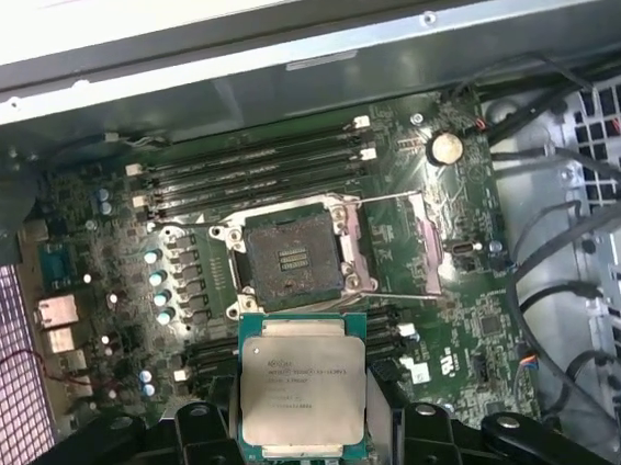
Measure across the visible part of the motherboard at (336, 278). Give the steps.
Real size: about 30.7 cm
Edges: (40, 329), (505, 250)
Apparent size = sqrt((505 - 40)^2 + (329 - 250)^2) = 472 px
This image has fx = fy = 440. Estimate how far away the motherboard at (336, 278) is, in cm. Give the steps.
Depth = focal length * real size / apparent size = 440 * 30.7 / 472 = 28.6 cm
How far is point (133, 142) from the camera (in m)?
0.269
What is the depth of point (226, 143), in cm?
29.2
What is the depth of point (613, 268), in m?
0.212
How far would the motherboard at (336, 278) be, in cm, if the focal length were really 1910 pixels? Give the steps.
Depth = focal length * real size / apparent size = 1910 * 30.7 / 472 = 124.2 cm
